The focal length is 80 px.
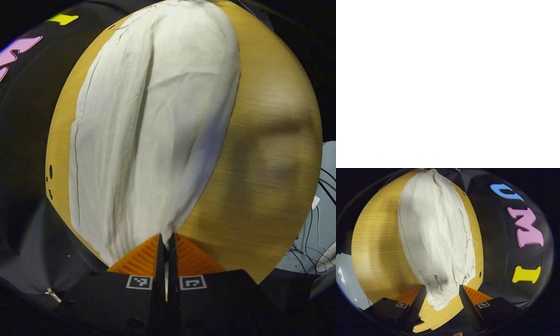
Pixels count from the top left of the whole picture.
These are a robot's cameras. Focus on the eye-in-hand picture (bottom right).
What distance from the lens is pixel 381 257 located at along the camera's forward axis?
0.083 meters

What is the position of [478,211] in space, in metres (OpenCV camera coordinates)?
(0.356, -0.516, 0.679)

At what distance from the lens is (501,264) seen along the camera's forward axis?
56.5 cm

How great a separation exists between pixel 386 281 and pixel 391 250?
0.061m

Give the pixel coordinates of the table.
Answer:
(376, 245)

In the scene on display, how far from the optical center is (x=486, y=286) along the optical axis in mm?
663

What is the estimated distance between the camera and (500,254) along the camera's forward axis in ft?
1.892

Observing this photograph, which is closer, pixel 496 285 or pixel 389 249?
pixel 389 249

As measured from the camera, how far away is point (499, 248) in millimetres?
588

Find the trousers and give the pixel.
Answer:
[436,238]

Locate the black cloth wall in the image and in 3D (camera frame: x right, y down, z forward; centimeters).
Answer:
[502, 261], at (51.2, 9.5, 56.3)

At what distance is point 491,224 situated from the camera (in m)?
0.620

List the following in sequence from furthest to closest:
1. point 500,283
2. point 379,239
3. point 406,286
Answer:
point 500,283
point 406,286
point 379,239

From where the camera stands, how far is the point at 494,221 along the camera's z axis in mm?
588

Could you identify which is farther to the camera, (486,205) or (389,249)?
(486,205)

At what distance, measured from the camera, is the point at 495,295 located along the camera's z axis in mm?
559

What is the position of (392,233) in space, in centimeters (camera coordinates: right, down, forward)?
(-9.4, -3.7, 9.9)

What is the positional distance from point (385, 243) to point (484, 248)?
770mm

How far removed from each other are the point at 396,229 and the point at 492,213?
820 millimetres

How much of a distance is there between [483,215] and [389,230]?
85.2cm
